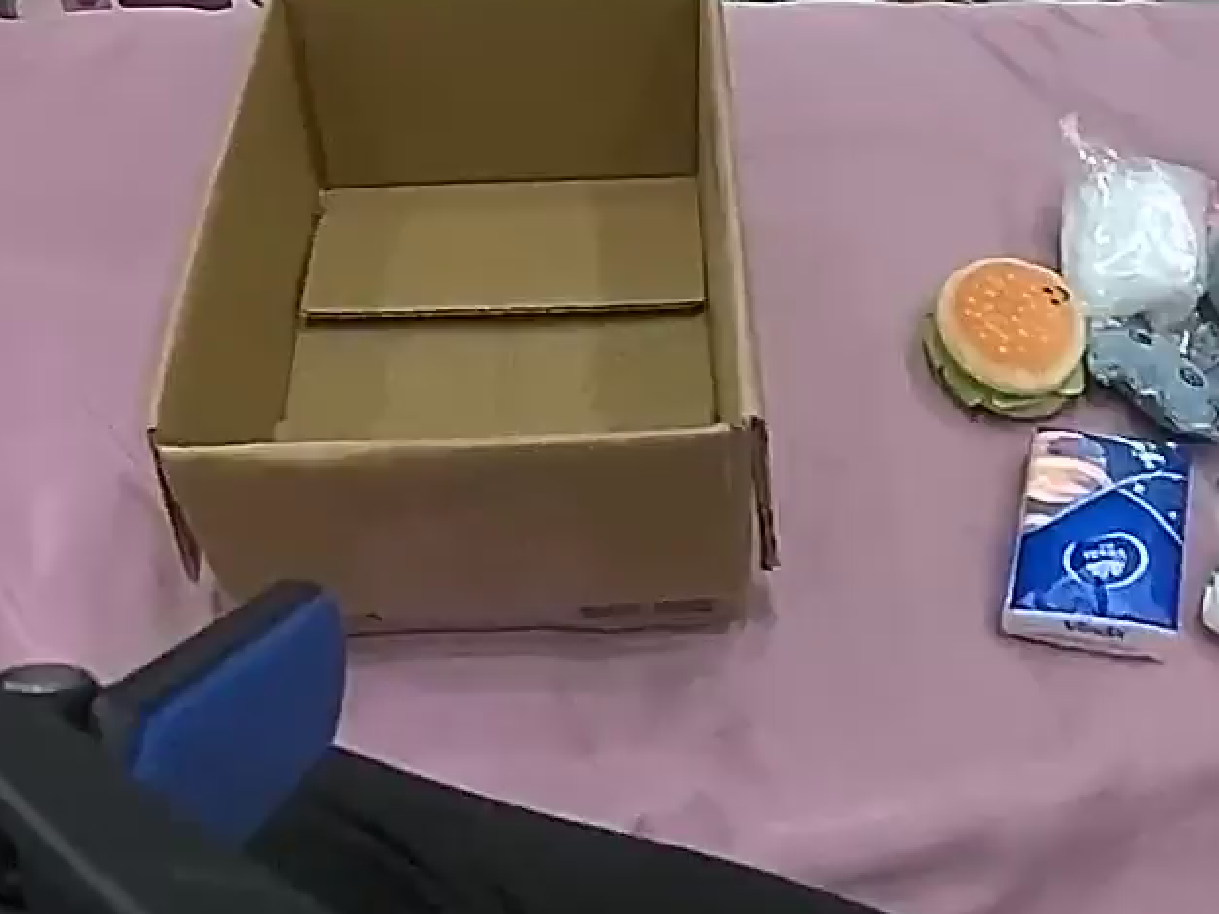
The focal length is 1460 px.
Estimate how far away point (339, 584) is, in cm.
37.0
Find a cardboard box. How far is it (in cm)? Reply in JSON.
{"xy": [460, 314], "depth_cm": 48.3}
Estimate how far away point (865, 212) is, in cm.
54.6
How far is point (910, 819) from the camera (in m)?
0.370
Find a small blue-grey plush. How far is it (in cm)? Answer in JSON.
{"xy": [1171, 370], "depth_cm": 47.9}
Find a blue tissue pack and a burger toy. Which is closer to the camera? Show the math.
Blue tissue pack: at (1100, 547), depth ≈ 42.3 cm
Burger toy: at (1004, 333), depth ≈ 47.6 cm
Depths: 42.3 < 47.6
Answer: blue tissue pack
